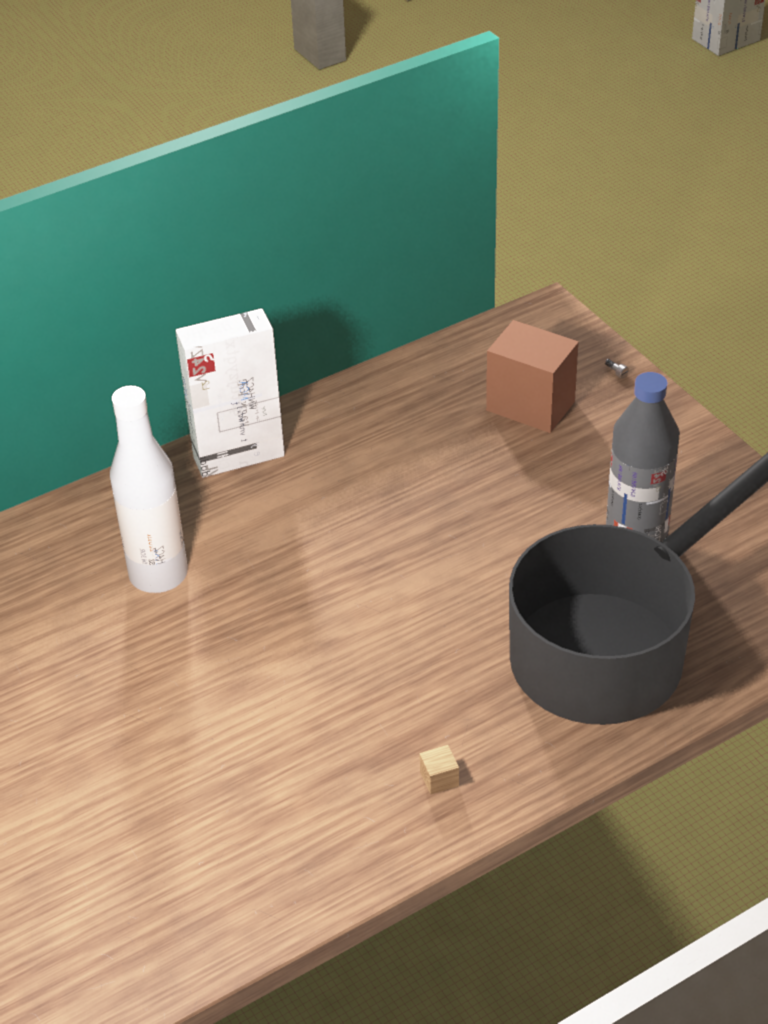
Seen from the camera, the bolt at 619,369 lies at a depth of 6.5 feet.
Of the pair the bottle at 644,461 and point 289,362, the one farther out is point 289,362.
Seen from the camera, the block at 531,376 lies at a depth of 6.2 feet.
The depth of point 490,366 minus the depth of point 580,722 comes out to 0.9 feet.
From the lens, point 648,657 is about 5.2 feet away.
Weighing point 622,548 against point 656,115 for camera distance, the nearer is point 622,548.
